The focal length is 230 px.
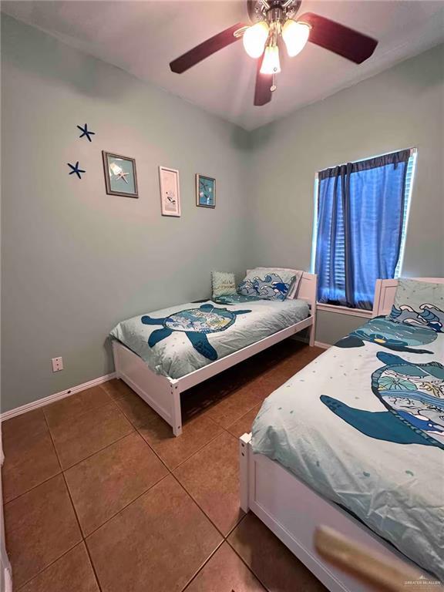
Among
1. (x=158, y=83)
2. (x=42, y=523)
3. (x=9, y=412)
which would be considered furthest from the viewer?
(x=158, y=83)

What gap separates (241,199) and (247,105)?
1022 millimetres

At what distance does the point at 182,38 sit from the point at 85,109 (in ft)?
2.99

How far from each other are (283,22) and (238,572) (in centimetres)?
268

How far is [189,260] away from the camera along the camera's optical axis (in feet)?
9.00

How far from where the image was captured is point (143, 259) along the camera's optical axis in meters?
2.35

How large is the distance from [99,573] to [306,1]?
123 inches

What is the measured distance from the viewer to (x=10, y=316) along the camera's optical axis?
5.56ft

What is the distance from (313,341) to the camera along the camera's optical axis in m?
2.88

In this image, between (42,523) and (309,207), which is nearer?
(42,523)

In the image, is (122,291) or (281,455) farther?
(122,291)

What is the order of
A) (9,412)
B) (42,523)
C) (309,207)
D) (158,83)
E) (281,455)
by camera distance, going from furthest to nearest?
(309,207)
(158,83)
(9,412)
(42,523)
(281,455)

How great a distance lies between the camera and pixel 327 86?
2.27 meters

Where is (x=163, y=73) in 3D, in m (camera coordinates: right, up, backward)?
(-0.52, 1.99, -2.07)

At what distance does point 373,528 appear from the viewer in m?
0.68

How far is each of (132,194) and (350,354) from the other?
222 cm

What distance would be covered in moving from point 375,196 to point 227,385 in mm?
2310

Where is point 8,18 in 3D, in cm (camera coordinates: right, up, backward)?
(-141, 183, -153)

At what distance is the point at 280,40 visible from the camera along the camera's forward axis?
1.61 m

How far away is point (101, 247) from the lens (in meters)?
2.07

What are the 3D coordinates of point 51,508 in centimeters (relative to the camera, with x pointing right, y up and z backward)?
(-85, -106, -116)

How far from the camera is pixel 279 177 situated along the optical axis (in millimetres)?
2965

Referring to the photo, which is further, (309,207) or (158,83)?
(309,207)
